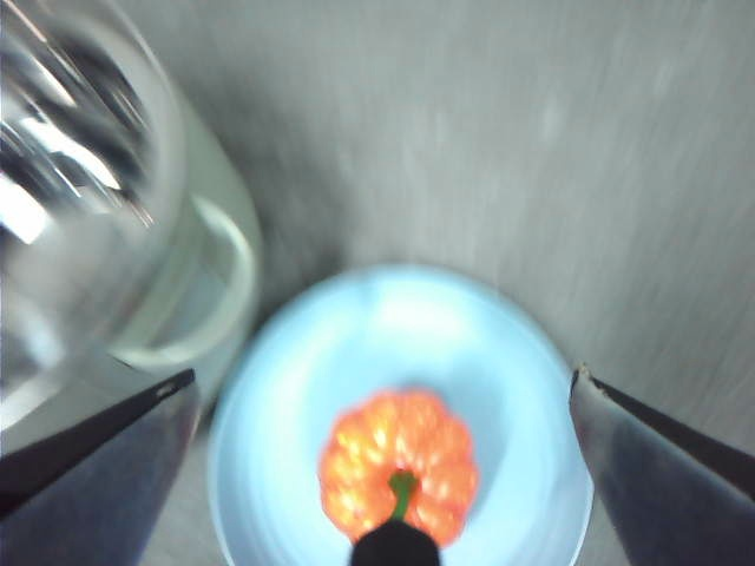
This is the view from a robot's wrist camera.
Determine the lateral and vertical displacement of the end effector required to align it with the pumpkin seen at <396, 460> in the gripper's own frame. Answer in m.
Move the gripper 0.005 meters right and 0.093 meters down.

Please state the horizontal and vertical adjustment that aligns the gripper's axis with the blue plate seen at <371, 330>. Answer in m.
Go 0.009 meters left and 0.074 meters down.

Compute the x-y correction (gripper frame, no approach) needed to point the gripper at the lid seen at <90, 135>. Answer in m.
The sideways and vertical offset from the gripper's axis to the lid seen at <90, 135> is 0.181 meters left and 0.038 meters up.

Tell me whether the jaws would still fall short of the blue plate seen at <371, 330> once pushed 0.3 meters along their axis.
Nope.

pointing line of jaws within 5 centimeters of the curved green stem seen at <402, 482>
Nope.

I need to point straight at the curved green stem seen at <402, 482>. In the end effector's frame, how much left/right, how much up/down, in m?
It's 0.007 meters right and 0.100 meters down.

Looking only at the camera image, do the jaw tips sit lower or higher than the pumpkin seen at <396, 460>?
In the camera image, the jaw tips appear higher than the pumpkin seen at <396, 460>.

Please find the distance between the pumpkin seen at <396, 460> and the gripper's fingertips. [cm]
I'd put it at 12.5 centimeters.

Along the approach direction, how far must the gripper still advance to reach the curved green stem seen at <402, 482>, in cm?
Looks like 7.7 centimeters.

